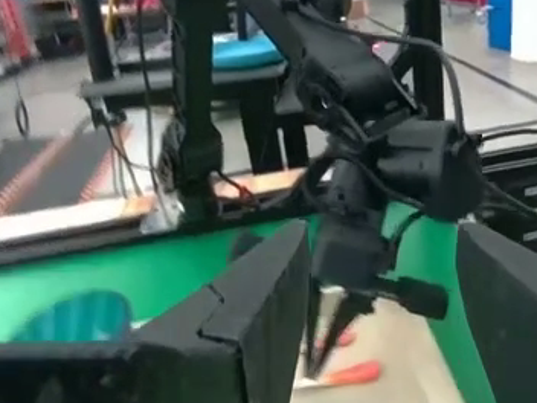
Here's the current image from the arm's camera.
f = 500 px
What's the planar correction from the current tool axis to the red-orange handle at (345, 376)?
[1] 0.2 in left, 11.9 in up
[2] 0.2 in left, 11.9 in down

[2]

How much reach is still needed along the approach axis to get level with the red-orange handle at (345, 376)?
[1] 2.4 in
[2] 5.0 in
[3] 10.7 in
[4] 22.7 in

[3]

